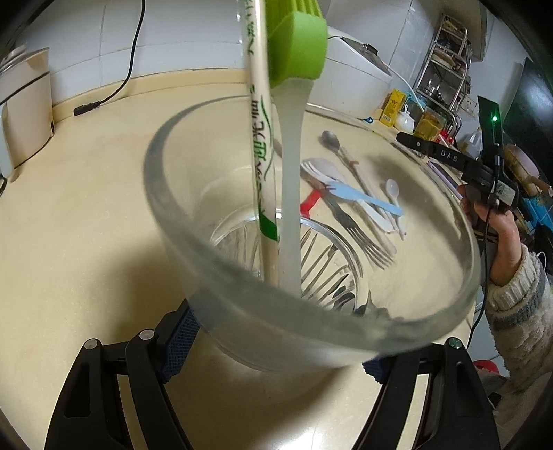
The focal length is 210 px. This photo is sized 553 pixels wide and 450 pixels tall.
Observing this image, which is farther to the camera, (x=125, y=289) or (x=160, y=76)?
(x=160, y=76)

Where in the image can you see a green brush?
(294, 44)

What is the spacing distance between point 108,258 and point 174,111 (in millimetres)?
289

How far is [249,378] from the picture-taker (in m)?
0.10

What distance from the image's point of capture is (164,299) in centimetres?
11.7

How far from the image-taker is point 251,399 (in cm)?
8.8

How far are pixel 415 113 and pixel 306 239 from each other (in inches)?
29.86

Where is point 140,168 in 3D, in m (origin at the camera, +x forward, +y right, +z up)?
(0.189, -0.144, 0.061)

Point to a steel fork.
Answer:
[364, 238]

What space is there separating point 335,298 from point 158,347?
11.7cm

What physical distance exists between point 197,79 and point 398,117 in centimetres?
62.9

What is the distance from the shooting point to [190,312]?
0.292 ft

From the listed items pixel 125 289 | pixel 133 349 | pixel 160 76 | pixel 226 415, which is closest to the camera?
pixel 133 349

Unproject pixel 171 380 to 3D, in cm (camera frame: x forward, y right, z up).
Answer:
(8.5, -5.8, -8.5)

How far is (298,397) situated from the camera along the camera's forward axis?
93 mm

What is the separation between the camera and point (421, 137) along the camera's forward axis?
416mm

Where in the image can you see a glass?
(346,332)

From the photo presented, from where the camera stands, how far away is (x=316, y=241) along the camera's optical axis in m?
0.17

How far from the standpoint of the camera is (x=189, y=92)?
388mm

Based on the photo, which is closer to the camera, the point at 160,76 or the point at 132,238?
the point at 132,238
